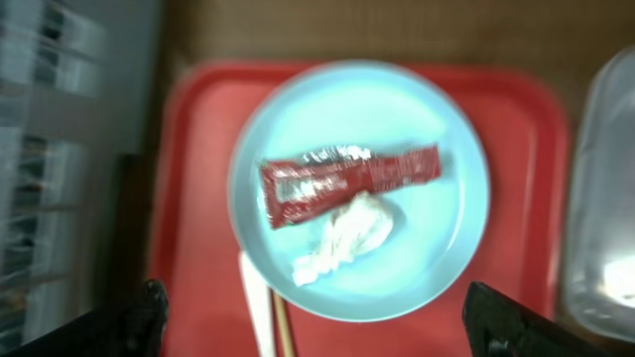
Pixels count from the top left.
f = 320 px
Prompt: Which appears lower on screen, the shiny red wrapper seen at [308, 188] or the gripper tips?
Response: The gripper tips are lower in the camera image.

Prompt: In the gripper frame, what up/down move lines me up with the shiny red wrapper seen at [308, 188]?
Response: Move 3.7cm down.

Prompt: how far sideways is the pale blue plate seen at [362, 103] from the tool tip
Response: 3.4cm to the right, more or less.

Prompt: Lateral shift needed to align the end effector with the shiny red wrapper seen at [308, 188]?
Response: I'd say 0.6cm to the left.

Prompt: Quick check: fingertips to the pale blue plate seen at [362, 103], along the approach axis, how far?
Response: 16.7cm along the approach axis.

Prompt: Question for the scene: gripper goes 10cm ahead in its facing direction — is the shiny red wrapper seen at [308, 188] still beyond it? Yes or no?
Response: yes

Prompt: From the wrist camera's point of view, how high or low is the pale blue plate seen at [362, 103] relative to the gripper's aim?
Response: Move 2.2cm up.

